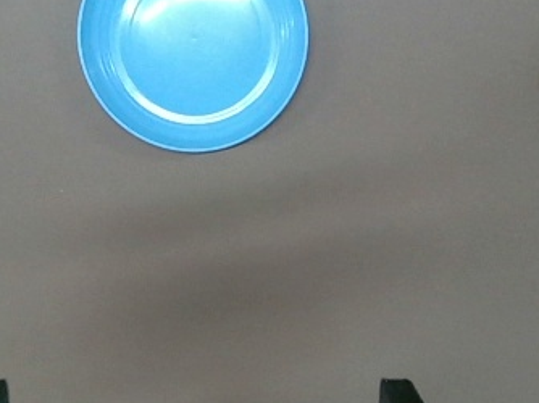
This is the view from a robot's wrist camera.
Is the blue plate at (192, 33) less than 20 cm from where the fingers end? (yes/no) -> no
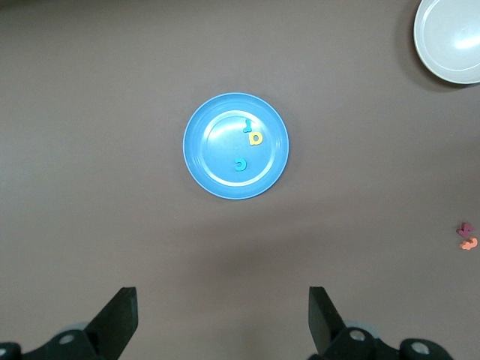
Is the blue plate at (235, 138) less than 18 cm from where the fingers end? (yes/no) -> no
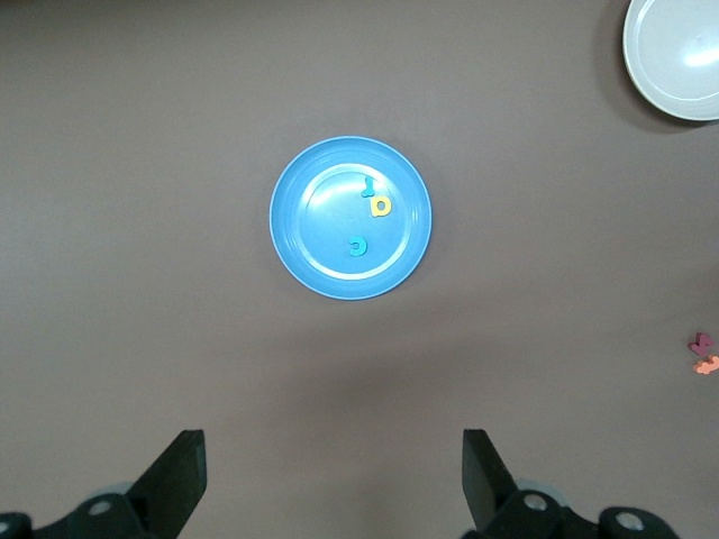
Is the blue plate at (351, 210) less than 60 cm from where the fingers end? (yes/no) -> yes
